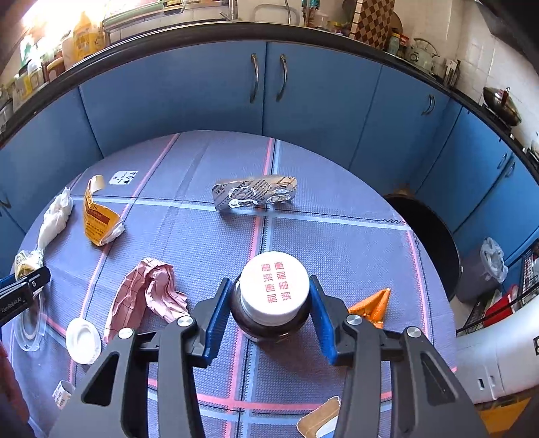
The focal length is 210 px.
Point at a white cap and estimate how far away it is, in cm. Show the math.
Pixel: (274, 280)
Opposite edges: (240, 291), (308, 285)
Apparent size = √((308 − 240)² + (291 − 285)²) = 68 px
Actual size ≈ 2.9 cm
Depth = focal length × actual size ÷ apparent size = 210 × 2.9 ÷ 68 = 9.0 cm
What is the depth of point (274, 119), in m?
0.450
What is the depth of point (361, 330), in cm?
6.6
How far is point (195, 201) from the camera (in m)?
0.200
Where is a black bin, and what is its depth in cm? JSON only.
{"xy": [429, 228], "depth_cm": 33.4}
